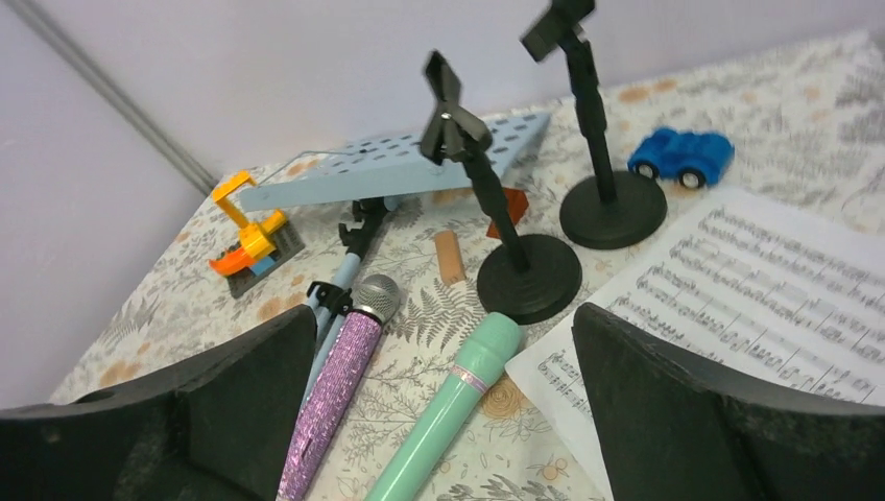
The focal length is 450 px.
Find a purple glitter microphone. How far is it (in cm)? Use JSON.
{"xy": [376, 294], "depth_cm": 49.2}
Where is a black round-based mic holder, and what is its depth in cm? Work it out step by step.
Pixel: (526, 294)
Opposite edges: (480, 300), (577, 259)
Span in pixels = sqrt((577 - 480)^2 + (300 - 259)^2) = 105 px
Physical span: about 10.6 cm
Depth = focal length * physical span / span in pixels = 450 * 10.6 / 105 = 45.4 cm
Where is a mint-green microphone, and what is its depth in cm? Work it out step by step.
Pixel: (489, 347)
Opposite edges: (429, 403), (461, 425)
Span in pixels = sqrt((461 - 429)^2 + (425 - 403)^2) = 39 px
Physical span: about 3.2 cm
Depth = focal length * physical span / span in pixels = 450 * 3.2 / 39 = 36.9 cm
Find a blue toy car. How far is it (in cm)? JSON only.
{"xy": [690, 157], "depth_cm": 45.4}
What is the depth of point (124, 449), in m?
0.061
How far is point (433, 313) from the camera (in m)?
0.499
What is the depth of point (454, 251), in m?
0.529
